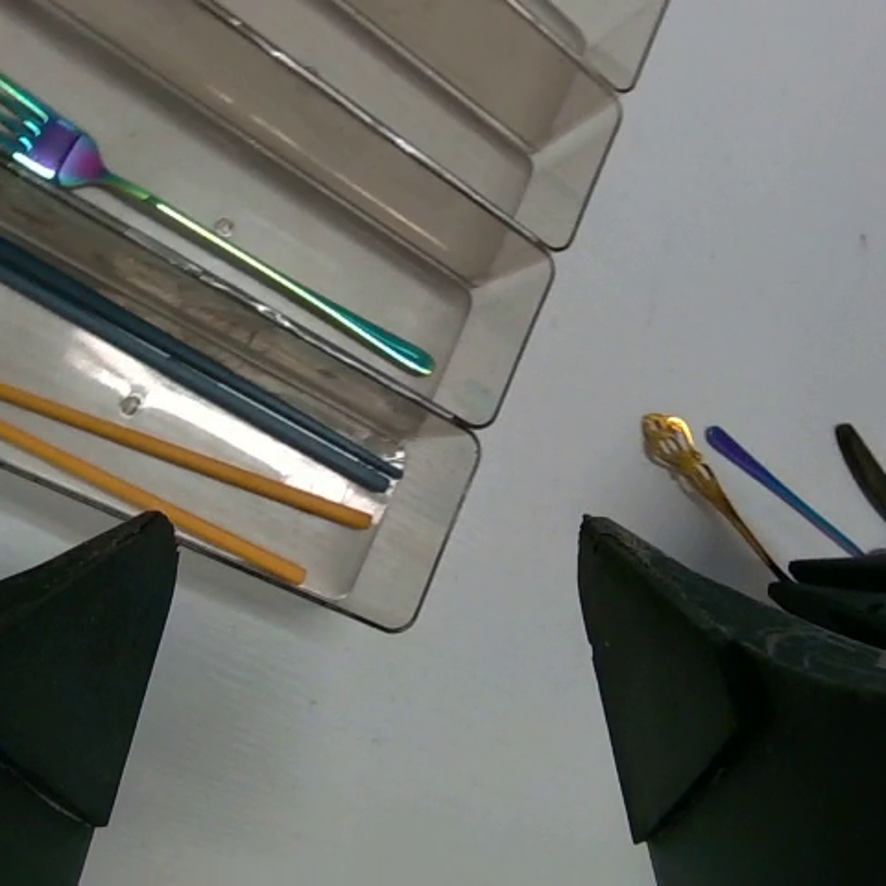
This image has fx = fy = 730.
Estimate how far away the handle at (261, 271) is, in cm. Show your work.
True span ≈ 15.1 cm
Endpoints: (104, 181), (433, 371)
Span in pixels = √((433 - 104)² + (371 - 181)²) = 380 px
Distance from the camera = focal length × true span / span in pixels = 730 × 15.1 / 380 = 29.0 cm
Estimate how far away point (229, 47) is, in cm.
28.8
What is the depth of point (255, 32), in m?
0.294
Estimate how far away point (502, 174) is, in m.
0.345
